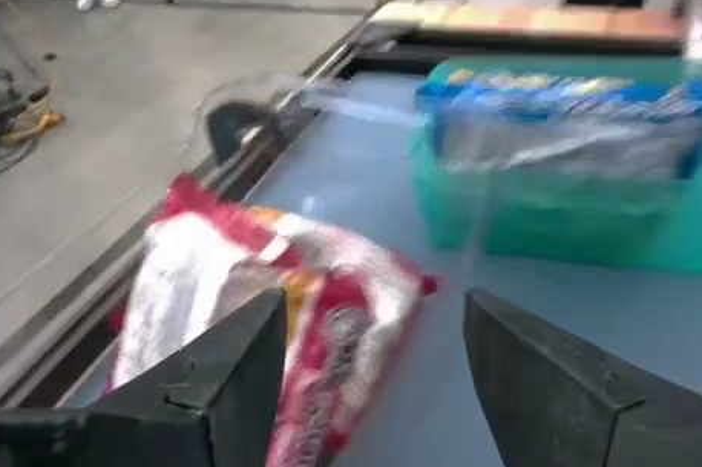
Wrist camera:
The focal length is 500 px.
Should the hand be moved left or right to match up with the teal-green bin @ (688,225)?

Confirmed: right.

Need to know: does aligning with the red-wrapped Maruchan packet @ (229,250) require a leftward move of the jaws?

Yep.

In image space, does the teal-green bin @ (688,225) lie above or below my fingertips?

The teal-green bin @ (688,225) appears above the fingertips in the shot.

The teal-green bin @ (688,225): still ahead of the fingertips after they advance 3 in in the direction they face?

Yep.

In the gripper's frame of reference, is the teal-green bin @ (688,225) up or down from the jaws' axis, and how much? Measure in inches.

It's 1.2 in down in the gripper's frame.

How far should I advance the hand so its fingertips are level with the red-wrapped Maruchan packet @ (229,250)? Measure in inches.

Around 2.8 in to go.

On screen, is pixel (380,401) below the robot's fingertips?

Yep.

